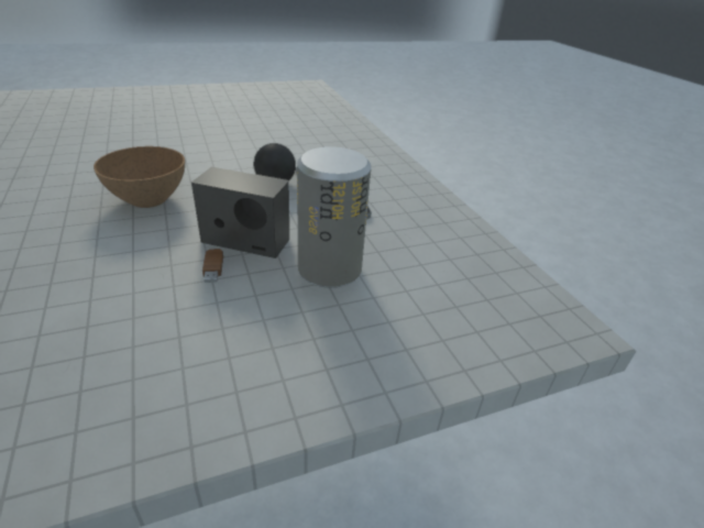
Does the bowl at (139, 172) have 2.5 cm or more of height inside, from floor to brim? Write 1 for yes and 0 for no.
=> 1
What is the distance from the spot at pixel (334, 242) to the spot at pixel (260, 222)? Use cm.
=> ~10.8 cm
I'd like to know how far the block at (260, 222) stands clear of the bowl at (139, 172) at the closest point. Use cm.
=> ~5.9 cm
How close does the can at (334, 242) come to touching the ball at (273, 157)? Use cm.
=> ~14.6 cm
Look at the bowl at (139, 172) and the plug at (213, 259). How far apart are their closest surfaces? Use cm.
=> ~10.8 cm
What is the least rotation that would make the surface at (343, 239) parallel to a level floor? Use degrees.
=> ~90 degrees
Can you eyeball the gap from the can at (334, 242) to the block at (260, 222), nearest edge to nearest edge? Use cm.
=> ~2.7 cm
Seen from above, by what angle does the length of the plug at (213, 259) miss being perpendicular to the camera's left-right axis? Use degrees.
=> ~11 degrees
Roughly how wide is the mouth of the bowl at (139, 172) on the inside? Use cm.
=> ~9.6 cm
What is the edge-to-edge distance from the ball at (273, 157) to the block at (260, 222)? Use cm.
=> ~9.4 cm
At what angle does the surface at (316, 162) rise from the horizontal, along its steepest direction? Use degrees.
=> ~0 degrees
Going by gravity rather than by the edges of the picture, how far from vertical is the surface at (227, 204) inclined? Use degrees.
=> ~0 degrees
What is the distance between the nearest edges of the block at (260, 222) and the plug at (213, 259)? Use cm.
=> ~1.2 cm
